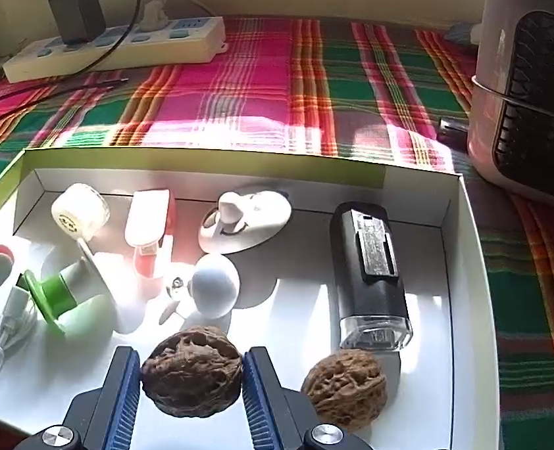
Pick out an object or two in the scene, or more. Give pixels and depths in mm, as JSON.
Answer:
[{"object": "white box", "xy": [471, 276], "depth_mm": 151}]

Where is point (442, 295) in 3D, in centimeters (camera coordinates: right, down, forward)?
(7.7, 3.0, 17.3)

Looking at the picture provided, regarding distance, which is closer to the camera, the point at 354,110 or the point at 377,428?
the point at 377,428

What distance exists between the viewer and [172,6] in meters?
0.395

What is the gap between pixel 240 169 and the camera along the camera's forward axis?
197mm

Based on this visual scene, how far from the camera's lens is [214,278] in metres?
0.155

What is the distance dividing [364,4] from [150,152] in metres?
0.373

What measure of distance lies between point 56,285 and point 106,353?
0.036m

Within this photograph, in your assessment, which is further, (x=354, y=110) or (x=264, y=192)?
(x=354, y=110)

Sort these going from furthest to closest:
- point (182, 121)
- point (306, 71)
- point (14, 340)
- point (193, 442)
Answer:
point (306, 71), point (182, 121), point (14, 340), point (193, 442)

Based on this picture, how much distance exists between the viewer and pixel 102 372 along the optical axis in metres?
0.147

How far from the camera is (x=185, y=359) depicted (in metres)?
0.107

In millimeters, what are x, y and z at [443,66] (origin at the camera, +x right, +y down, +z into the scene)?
(173, -157, 359)

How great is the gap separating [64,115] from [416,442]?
0.342 metres

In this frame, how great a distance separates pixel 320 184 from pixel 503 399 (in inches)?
5.12

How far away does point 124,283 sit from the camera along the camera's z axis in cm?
17.8

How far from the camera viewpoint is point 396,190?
0.623 ft

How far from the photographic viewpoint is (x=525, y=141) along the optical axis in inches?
7.57
